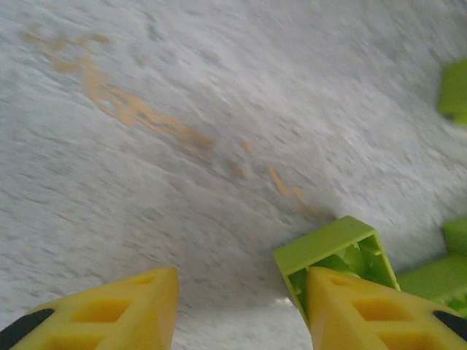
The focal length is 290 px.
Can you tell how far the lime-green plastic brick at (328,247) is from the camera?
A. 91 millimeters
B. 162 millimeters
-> A.
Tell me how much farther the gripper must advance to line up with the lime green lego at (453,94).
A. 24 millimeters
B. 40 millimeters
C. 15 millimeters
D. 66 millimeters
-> B.
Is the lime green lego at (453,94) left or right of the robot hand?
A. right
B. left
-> A.
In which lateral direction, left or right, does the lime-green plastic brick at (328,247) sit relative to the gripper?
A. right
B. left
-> A.
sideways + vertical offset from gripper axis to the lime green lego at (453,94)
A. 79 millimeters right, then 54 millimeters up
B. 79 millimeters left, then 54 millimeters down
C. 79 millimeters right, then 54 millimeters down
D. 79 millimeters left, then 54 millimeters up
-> A.
